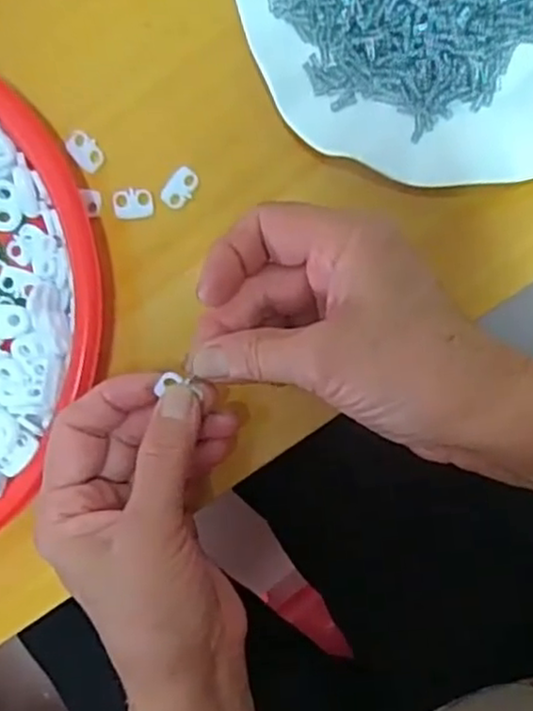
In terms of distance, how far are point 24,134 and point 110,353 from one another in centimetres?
9.6

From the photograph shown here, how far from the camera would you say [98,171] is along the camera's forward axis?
330mm

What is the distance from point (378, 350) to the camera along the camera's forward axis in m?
0.227

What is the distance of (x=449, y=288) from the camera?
0.303 m

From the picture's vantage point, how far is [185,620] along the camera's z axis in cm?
24.3

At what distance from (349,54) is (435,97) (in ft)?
0.128

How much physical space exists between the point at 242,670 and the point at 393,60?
0.258 m

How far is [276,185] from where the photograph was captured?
1.038 ft

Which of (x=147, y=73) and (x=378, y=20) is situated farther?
(x=147, y=73)

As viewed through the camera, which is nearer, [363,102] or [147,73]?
[363,102]

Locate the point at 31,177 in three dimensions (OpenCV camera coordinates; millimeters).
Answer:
(-100, -74, 319)

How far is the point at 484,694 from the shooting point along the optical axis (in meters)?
0.349

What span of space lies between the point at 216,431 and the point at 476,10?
0.197 metres

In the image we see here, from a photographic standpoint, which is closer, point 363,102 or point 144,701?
point 144,701

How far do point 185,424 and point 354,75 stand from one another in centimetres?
15.8

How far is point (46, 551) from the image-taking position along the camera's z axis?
0.880 ft

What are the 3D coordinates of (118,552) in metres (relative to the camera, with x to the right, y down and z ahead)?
(-0.053, 0.072, 0.248)

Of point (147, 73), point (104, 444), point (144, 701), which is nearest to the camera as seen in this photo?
point (144, 701)

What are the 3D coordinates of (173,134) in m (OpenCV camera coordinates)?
(-0.039, -0.095, 0.325)

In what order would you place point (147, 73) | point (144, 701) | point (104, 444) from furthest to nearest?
point (147, 73) → point (104, 444) → point (144, 701)

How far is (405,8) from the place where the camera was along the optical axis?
0.294m

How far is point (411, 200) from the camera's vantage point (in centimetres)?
30.3

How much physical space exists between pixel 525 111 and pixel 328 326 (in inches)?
5.22
